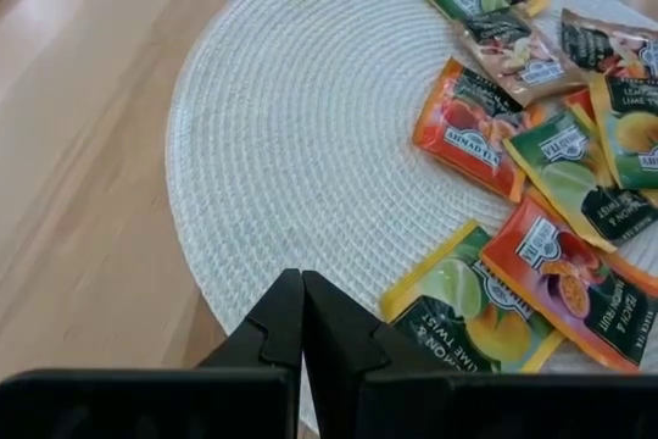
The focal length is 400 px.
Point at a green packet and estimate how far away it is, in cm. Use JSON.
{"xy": [607, 212], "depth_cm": 20.2}
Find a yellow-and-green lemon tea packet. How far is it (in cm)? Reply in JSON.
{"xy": [624, 96], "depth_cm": 23.4}
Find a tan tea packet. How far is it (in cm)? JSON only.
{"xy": [527, 62], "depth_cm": 24.0}
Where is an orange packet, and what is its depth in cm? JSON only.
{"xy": [600, 306], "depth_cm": 17.8}
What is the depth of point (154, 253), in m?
0.17
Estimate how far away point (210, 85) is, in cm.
21.6
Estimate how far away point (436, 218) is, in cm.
19.3
